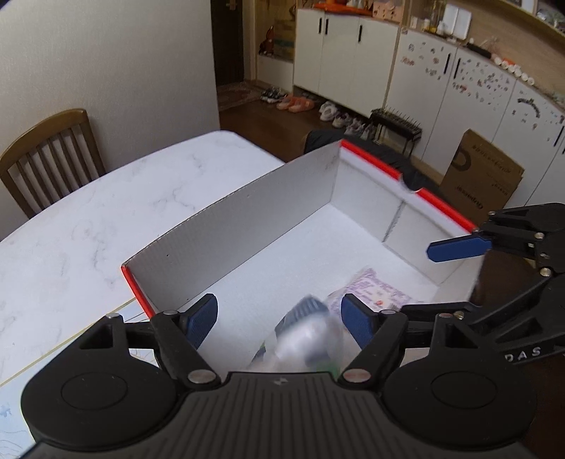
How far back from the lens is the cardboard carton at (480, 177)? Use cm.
about 118.4 cm
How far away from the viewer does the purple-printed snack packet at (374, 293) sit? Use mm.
about 241 mm
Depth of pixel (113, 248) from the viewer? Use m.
about 0.318 m
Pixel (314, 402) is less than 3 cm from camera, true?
no
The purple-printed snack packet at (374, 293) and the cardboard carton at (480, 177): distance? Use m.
about 1.477 m
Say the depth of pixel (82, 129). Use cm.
about 72.7 cm
